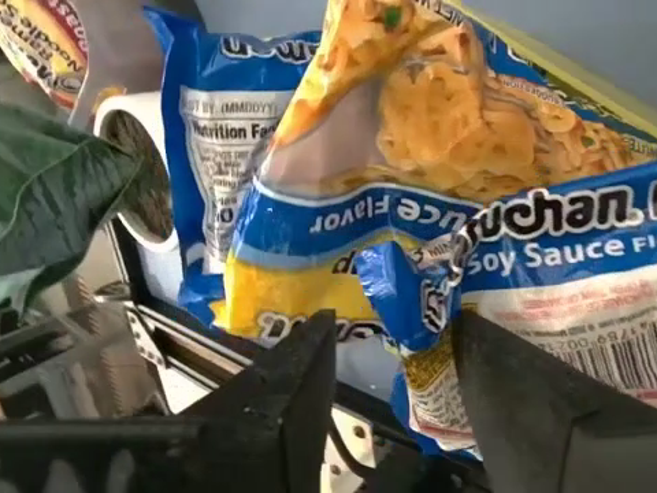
**I'd like the distance from the camera to the spot at pixel column 460, row 186. In inches, please. A rough figure will do. Spell it out.**
four inches

**I'd like the distance from the camera to the spot at pixel column 301, row 40. In inches, please. A rough figure will do. Spell it out.**
five inches

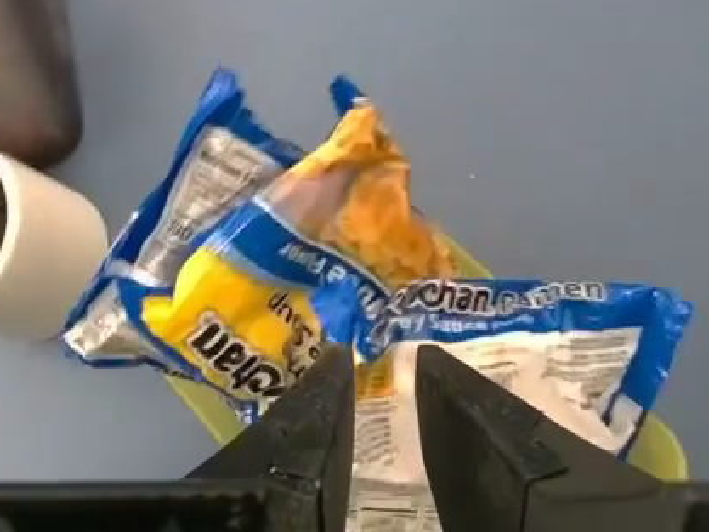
**I'd like the distance from the camera to the spot at pixel column 254, row 165. In inches, please. A rough figure will do. Spell it out.**
seven inches

**I'd like the distance from the camera to the spot at pixel column 431, row 257. In inches, please. A rough figure will do. Spell it out.**
eight inches

